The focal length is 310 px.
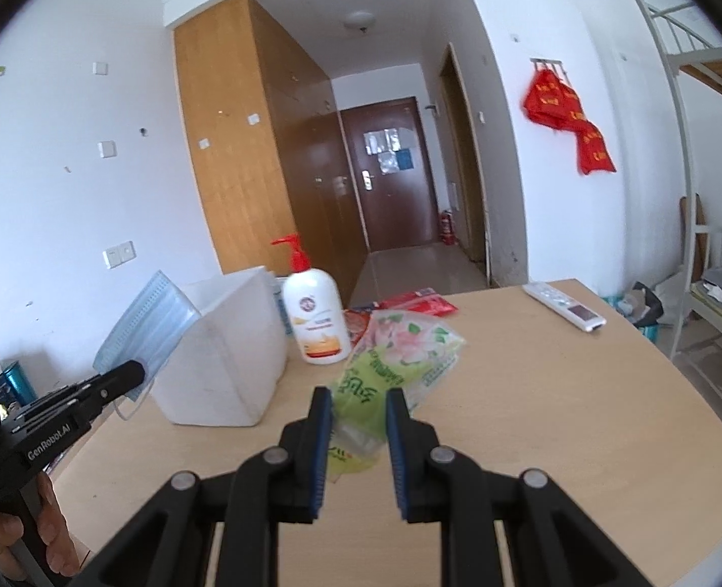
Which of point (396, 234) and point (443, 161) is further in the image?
point (396, 234)

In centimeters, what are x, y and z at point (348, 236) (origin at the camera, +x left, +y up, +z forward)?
(12.5, 58.1, 313.4)

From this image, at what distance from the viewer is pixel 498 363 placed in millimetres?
377

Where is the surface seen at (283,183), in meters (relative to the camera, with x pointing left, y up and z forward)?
(0.439, 0.631, 1.661)

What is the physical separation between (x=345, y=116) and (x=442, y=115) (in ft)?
4.452

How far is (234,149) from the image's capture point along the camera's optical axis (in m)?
1.597

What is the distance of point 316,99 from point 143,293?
3091mm

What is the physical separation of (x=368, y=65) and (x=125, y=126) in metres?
3.222

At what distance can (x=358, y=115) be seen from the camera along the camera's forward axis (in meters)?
3.656

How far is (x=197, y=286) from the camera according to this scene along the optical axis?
0.469 metres

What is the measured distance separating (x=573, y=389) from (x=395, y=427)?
31.6 cm

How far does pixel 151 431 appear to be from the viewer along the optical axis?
1.199 feet

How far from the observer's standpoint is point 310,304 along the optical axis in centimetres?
43.0

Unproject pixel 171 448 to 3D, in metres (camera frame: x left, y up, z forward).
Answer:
(0.261, -0.207, 0.327)

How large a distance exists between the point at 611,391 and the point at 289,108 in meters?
2.283

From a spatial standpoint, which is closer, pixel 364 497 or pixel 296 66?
pixel 364 497

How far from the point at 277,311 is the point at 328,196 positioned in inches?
89.78

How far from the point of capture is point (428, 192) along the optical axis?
3943 mm

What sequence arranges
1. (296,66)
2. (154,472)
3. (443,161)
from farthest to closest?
(443,161)
(296,66)
(154,472)

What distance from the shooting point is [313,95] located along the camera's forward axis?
2.520m

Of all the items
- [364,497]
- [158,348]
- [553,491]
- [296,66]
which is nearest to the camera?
[553,491]

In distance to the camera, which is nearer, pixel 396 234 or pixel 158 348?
pixel 158 348

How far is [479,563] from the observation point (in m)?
0.038
